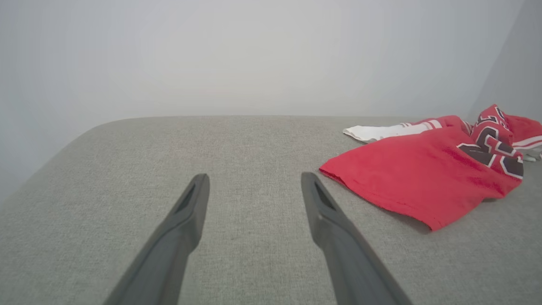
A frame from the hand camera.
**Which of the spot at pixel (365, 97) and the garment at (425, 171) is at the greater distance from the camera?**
the spot at pixel (365, 97)

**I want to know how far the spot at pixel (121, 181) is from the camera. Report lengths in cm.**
around 28.6 centimetres

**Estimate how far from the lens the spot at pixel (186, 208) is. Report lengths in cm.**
around 8.2 centimetres

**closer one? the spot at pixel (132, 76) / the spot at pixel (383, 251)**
the spot at pixel (383, 251)

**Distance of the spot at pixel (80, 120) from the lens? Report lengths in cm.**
around 60.7 centimetres

